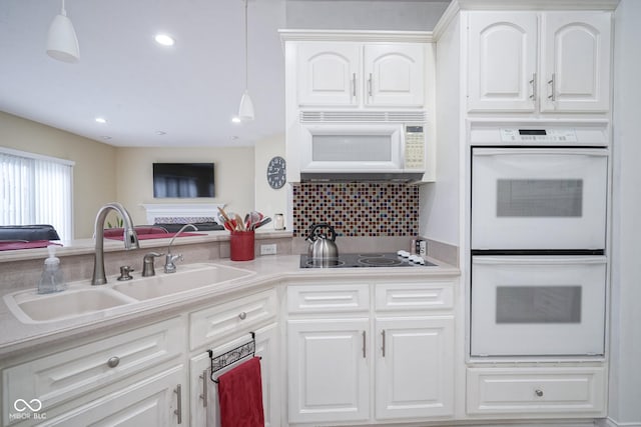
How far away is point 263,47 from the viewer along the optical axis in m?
2.59

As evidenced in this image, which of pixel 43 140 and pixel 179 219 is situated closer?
pixel 43 140

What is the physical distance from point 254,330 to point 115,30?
2.61 metres

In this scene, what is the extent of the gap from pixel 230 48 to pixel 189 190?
15.7 feet

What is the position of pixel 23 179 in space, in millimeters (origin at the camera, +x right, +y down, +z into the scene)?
(-4851, -556, 4750)

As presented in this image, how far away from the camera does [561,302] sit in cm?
154

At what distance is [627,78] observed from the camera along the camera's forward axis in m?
1.49

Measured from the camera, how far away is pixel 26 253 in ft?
3.90

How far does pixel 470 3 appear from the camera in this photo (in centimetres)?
152

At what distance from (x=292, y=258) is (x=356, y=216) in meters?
0.56

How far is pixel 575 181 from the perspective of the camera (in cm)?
152

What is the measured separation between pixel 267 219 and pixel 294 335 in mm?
768

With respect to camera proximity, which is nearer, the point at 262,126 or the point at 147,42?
the point at 147,42

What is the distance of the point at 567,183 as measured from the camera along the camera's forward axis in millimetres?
1524

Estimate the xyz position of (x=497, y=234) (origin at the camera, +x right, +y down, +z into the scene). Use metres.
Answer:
(0.94, 0.11, 1.54)

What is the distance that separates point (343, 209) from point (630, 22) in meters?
1.83

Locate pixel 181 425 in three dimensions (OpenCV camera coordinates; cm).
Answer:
(-53, 81, 111)

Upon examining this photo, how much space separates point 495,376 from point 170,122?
5.35 meters

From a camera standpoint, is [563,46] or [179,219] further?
[179,219]

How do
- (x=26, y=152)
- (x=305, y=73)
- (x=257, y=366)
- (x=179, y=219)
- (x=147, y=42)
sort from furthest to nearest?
(x=179, y=219), (x=26, y=152), (x=147, y=42), (x=305, y=73), (x=257, y=366)

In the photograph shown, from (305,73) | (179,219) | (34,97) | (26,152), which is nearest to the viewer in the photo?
(305,73)

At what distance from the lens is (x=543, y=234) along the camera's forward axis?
1532 mm

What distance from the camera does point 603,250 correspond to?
1.53 meters
